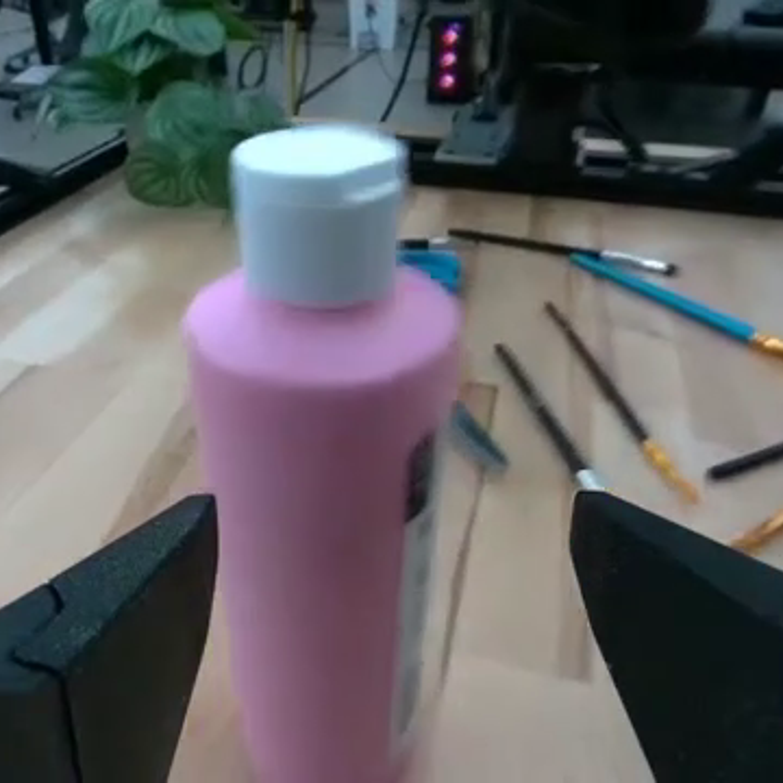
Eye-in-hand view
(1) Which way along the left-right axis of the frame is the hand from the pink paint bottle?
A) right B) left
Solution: A) right
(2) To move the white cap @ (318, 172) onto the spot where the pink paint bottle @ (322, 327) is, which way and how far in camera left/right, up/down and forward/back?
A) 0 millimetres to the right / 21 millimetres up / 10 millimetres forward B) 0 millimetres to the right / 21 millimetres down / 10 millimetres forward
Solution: B) 0 millimetres to the right / 21 millimetres down / 10 millimetres forward
